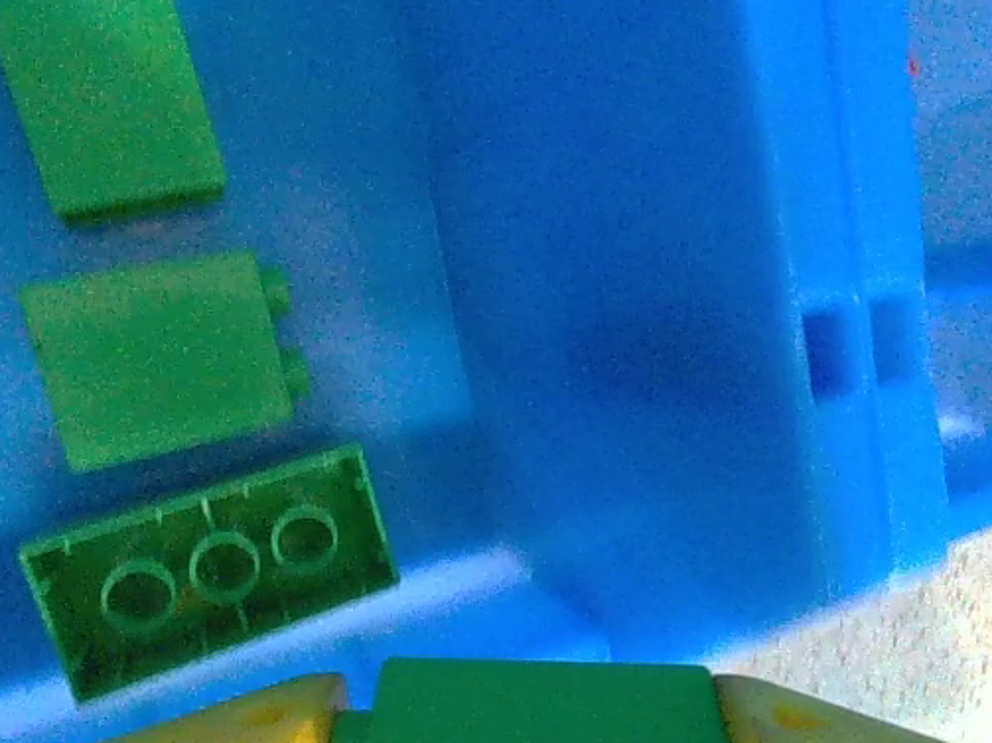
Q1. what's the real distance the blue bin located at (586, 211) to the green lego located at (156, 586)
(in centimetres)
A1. 10.7 cm

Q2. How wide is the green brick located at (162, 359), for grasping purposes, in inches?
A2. 1.5 in

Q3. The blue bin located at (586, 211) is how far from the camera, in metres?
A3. 0.124 m

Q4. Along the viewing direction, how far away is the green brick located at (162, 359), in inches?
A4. 5.2 in

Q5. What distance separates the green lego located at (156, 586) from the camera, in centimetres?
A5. 14.8 cm

